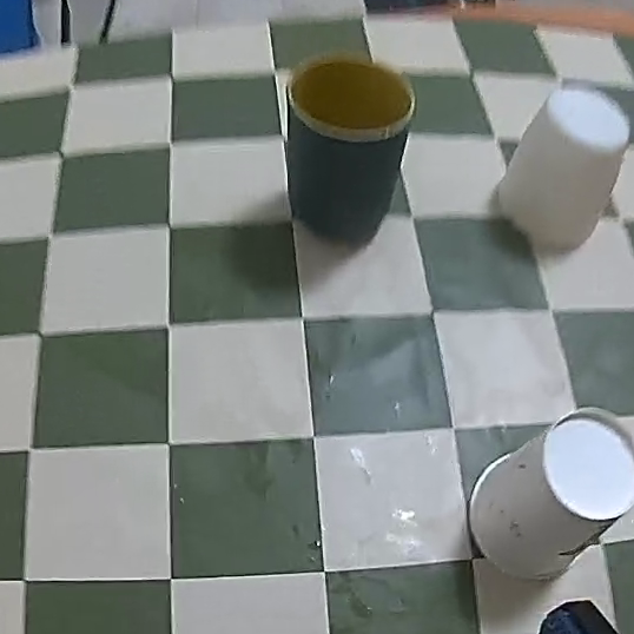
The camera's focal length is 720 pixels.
[request] What width must the gripper clear to close on the dark green cup in centimeters? Format: JSON
[reply] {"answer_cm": 6.7}
